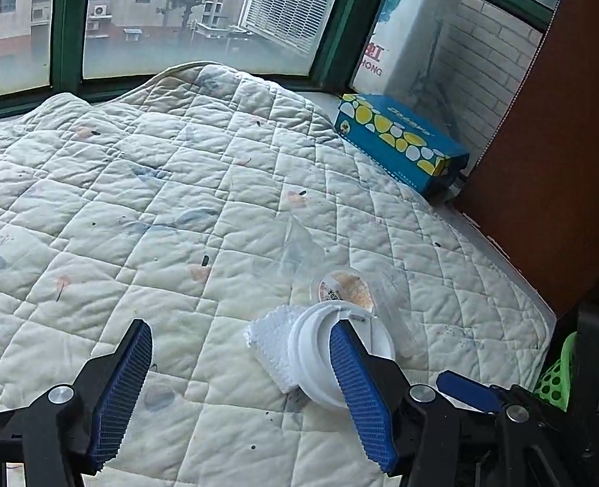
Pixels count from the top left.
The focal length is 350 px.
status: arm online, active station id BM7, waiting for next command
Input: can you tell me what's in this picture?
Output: a gripper with blue-lined fingers is over a pale quilted cover by some windows, with a round white plastic item, some clear plastic and a blue patterned box on it.
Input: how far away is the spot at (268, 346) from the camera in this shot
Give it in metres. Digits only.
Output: 0.255
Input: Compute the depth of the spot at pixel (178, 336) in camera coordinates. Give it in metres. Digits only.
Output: 0.260
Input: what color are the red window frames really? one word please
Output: green
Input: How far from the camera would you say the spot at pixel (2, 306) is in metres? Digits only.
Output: 0.205
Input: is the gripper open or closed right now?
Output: it's open
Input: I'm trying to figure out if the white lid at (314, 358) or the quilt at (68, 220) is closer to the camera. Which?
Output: white lid
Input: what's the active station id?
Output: the active station id is BM7.
